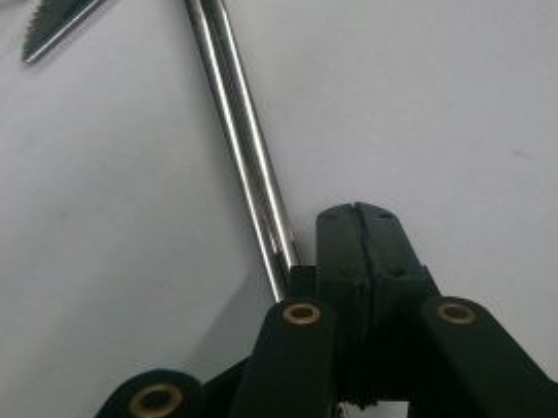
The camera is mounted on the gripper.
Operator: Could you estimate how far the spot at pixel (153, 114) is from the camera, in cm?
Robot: 12.6 cm
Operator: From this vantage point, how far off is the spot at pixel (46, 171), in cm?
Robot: 11.8 cm
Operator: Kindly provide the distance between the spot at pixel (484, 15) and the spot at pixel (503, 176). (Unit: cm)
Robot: 6.2 cm
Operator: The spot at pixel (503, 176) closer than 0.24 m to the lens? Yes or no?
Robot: yes
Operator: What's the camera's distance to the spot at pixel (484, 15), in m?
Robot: 0.150 m
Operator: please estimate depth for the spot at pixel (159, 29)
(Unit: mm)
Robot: 137 mm
